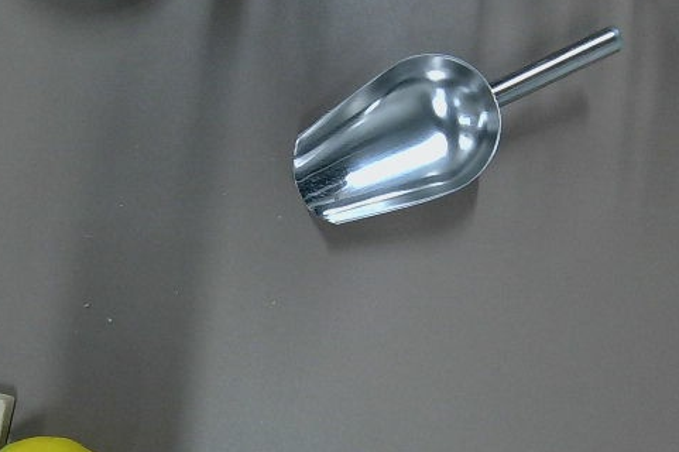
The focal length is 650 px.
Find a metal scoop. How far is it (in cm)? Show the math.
Pixel: (414, 136)
Edges: (422, 55), (489, 159)
Span in pixels = √((489 - 422)² + (159 - 55)²) = 124 px
True span ≈ 8.5 cm
Distance = focal length × true span / span in pixels = 650 × 8.5 / 124 = 44.6 cm
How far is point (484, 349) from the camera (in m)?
0.487
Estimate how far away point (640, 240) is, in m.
0.496
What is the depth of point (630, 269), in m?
0.495
